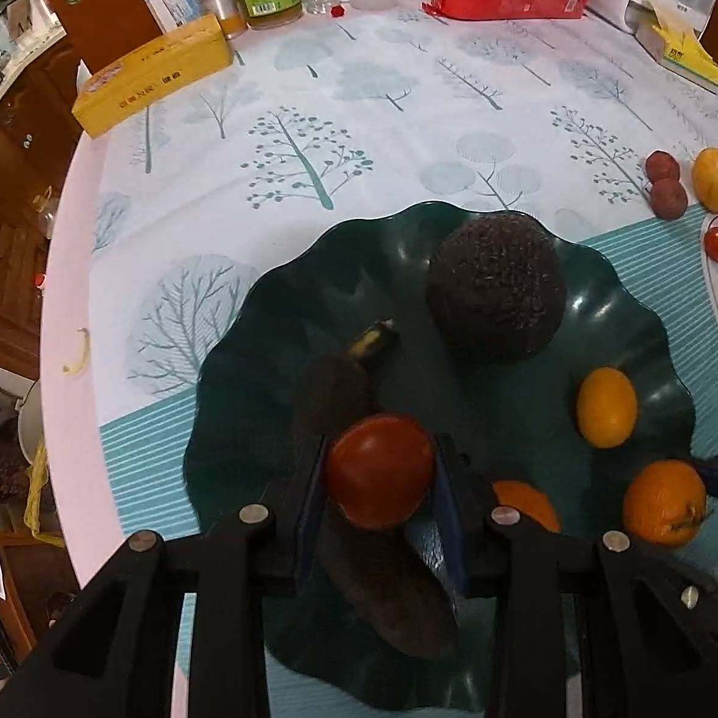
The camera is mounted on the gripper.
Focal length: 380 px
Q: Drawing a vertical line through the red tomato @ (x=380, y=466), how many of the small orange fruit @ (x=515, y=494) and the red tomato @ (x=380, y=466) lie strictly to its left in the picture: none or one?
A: none
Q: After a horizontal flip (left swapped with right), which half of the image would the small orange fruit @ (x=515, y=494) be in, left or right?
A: left
